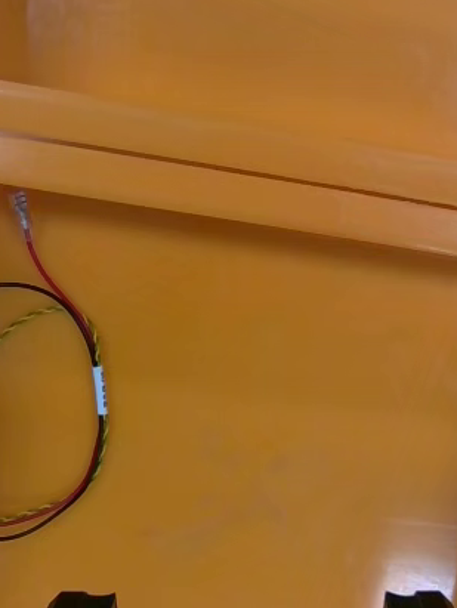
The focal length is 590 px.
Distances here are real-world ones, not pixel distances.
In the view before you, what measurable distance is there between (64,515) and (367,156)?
0.720ft

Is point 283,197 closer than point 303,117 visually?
Yes

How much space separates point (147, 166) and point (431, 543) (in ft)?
0.78

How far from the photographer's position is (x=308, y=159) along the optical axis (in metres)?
0.19

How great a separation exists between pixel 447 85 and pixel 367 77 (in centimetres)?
3.5

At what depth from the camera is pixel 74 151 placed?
0.19 meters

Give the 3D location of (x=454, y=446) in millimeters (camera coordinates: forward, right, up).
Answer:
(283, 112, -71)

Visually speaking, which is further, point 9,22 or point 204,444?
point 204,444

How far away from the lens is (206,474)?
0.28 metres

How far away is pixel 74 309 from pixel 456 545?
0.23 m

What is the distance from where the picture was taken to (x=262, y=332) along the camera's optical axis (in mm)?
269

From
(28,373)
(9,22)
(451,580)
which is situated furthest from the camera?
(451,580)

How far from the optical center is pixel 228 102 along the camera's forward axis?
0.25 metres

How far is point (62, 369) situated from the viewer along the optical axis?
27.0 cm

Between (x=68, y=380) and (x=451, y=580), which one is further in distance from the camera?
(x=451, y=580)

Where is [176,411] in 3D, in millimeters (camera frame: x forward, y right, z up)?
(276, -24, -51)

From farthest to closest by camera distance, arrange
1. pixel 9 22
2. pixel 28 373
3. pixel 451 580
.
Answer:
pixel 451 580 > pixel 28 373 > pixel 9 22

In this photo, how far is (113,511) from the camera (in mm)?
286

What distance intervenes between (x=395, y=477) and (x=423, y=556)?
50 millimetres

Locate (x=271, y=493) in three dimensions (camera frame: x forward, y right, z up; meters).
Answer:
(0.285, 0.021, -0.094)

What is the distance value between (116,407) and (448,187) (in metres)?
0.17

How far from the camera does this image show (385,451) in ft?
0.93

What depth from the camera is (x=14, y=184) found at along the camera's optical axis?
19.1 centimetres
